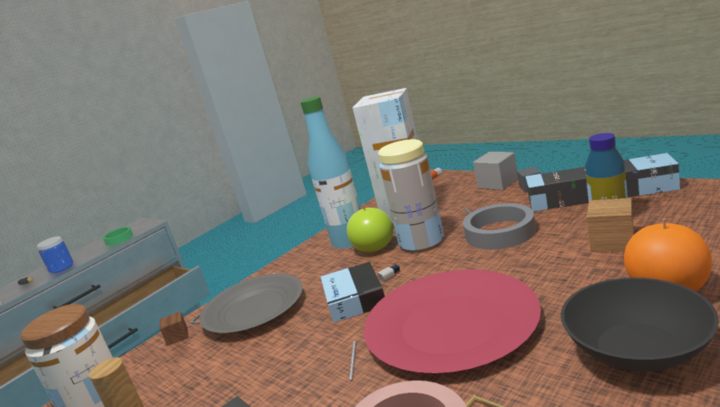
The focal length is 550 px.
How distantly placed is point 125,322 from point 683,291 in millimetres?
1577

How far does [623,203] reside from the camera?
26.03 inches

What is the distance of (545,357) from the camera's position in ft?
1.689

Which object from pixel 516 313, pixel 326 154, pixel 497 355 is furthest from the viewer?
pixel 326 154

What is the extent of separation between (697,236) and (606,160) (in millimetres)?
180

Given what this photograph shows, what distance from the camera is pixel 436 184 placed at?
1019mm

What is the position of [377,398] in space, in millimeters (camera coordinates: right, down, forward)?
(15, 171, 484)

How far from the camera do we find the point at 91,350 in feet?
1.924

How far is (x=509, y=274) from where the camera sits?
0.666 metres

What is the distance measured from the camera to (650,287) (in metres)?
0.524

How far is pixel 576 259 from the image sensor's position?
0.661 m

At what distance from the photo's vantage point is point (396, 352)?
22.01 inches

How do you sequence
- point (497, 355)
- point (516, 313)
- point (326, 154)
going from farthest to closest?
1. point (326, 154)
2. point (516, 313)
3. point (497, 355)

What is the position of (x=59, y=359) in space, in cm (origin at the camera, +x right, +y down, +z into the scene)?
(-30.9, 16.0, 56.5)

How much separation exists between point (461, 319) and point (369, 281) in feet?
0.434

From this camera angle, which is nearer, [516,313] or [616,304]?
[616,304]

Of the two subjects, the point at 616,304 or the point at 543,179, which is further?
the point at 543,179

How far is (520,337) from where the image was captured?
52.8 centimetres

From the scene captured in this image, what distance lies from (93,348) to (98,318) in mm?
1347

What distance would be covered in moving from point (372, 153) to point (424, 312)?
28.9 cm

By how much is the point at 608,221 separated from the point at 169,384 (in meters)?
0.540

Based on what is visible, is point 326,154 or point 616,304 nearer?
point 616,304

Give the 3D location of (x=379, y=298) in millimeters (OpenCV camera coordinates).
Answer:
(24, 115, 662)
